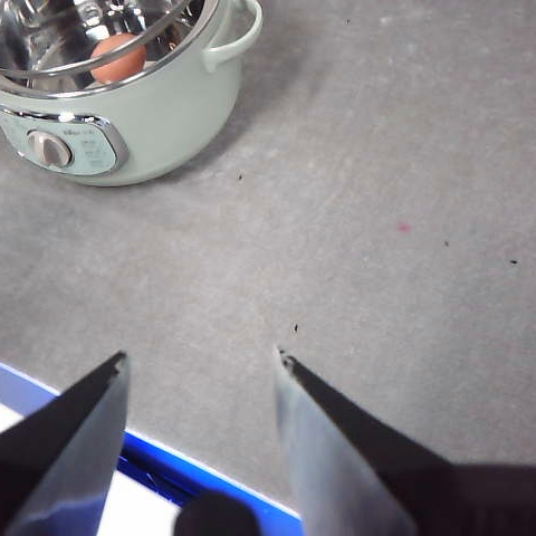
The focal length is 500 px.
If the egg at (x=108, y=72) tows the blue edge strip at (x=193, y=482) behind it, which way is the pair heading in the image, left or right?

left

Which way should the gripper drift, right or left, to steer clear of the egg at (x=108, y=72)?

right

